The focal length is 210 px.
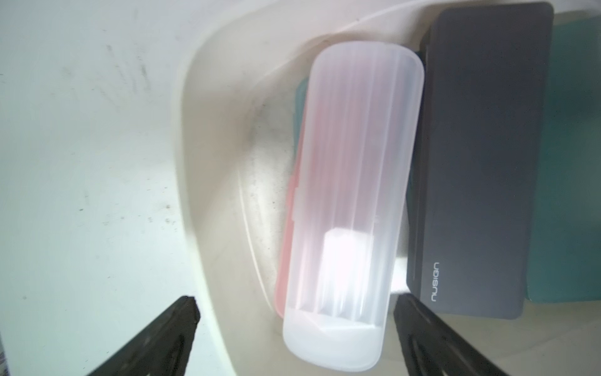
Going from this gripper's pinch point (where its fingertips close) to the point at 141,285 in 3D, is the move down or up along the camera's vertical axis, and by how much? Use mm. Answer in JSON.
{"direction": "down", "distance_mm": 61}

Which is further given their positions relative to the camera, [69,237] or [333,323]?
[69,237]

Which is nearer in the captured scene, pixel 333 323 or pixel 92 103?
pixel 333 323

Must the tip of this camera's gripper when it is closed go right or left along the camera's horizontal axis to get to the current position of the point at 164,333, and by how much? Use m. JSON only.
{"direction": "left", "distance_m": 0.047}

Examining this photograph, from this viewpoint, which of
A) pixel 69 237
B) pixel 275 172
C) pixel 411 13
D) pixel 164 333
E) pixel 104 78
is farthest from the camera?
pixel 69 237

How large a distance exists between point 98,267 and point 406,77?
37.2 cm

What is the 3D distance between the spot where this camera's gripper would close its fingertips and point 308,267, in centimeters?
5.2

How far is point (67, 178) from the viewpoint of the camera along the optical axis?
9.97 inches

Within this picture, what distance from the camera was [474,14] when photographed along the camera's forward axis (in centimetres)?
13.3

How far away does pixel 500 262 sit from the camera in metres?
0.143

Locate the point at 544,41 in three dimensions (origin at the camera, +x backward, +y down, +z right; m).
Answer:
(-0.130, -0.084, 0.153)

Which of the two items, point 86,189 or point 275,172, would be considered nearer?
point 275,172

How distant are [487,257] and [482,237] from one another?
0.53 inches

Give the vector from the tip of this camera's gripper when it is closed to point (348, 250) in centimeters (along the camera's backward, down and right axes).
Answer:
(-4.6, -0.9, 3.4)

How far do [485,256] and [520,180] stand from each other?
52 mm

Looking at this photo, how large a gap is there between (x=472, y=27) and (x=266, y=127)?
16.7cm

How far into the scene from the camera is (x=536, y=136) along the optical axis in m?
0.135

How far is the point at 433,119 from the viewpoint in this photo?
141 mm

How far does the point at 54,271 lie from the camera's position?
0.875 feet

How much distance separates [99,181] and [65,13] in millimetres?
181

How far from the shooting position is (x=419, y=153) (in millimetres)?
152

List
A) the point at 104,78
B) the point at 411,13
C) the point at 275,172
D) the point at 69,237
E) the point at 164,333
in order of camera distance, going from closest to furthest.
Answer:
the point at 164,333, the point at 411,13, the point at 275,172, the point at 104,78, the point at 69,237

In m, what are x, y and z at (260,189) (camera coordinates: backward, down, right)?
(-0.218, 0.003, -0.039)

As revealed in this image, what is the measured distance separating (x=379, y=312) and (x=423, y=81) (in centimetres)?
14.7

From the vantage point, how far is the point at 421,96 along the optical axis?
139mm

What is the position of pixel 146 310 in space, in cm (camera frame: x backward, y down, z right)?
(-25.1, 14.1, -18.2)

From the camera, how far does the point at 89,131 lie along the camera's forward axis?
0.801 feet
